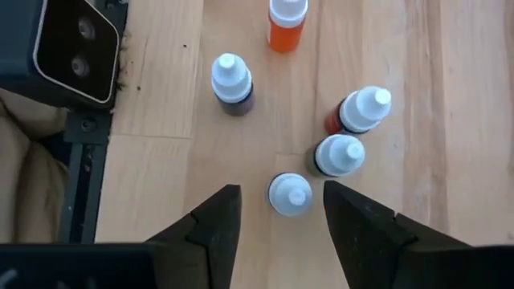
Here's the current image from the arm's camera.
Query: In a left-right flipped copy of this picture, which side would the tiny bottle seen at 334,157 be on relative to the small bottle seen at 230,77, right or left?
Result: left
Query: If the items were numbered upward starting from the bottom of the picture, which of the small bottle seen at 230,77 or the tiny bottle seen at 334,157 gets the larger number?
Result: the small bottle
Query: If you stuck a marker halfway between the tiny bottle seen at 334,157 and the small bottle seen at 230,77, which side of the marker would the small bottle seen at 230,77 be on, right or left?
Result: left
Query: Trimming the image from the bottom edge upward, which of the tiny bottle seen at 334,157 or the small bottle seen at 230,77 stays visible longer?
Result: the small bottle
